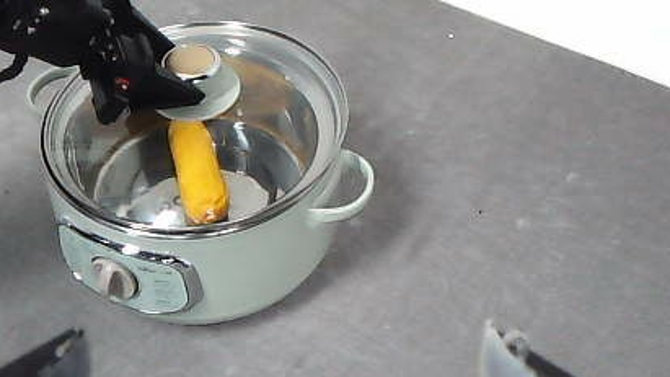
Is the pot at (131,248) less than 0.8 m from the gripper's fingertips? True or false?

True.

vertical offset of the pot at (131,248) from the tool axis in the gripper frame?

Down: 0.146 m.

